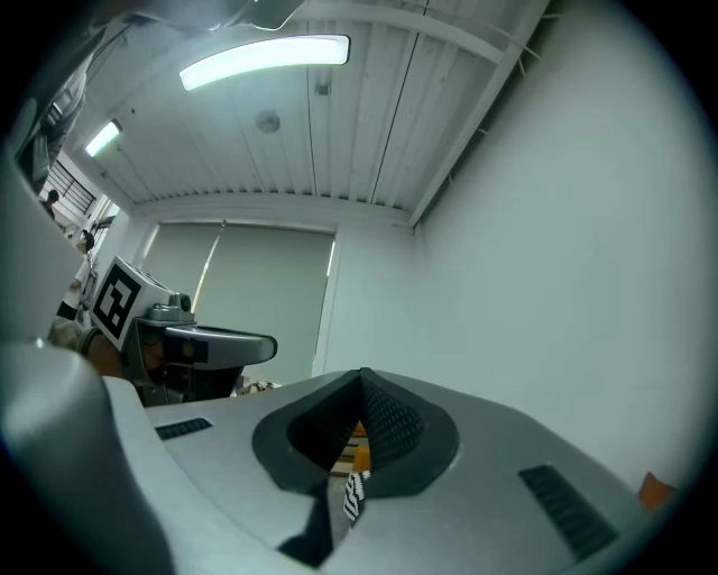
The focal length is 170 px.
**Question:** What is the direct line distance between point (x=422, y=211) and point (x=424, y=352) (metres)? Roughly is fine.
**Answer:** 1.56

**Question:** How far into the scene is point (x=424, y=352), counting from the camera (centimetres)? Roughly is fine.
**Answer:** 154

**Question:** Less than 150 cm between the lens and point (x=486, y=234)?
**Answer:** yes

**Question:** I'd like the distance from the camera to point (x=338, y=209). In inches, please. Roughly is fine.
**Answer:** 79

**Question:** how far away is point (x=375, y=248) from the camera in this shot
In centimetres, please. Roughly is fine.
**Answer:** 198

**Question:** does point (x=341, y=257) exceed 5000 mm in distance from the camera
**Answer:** no

